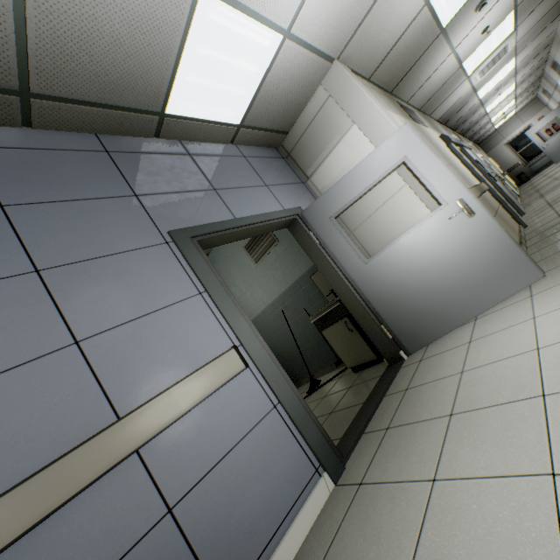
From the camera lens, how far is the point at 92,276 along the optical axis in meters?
1.75

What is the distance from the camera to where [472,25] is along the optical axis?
15.2ft

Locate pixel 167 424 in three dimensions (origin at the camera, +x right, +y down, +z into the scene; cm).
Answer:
(-60, 77, 150)

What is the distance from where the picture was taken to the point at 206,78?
8.39 ft

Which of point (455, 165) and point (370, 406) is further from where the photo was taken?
point (455, 165)

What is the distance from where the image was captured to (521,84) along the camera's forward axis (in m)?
10.2

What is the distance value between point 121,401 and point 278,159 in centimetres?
356

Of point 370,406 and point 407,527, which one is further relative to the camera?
point 370,406

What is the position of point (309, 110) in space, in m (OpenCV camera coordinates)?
(0.40, -2.29, 3.78)

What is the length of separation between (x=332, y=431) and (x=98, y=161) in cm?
311

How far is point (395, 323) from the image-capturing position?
10.1 ft

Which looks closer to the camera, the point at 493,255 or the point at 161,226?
the point at 161,226

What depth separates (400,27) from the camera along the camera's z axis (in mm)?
3580

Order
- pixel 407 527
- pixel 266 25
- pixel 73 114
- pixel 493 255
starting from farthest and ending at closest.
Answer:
pixel 493 255, pixel 266 25, pixel 73 114, pixel 407 527

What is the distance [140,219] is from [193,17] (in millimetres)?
1564

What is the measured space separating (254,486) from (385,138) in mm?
3595

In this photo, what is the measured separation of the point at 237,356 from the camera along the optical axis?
1.95 metres

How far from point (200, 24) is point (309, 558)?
3.57 m

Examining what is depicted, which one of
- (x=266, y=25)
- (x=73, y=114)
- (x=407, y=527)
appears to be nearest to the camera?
(x=407, y=527)

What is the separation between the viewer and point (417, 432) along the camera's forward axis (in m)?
1.81

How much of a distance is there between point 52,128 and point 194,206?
1160 millimetres

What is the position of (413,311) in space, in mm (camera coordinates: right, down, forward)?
(1434, 343, 3010)

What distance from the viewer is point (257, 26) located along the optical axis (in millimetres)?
2443
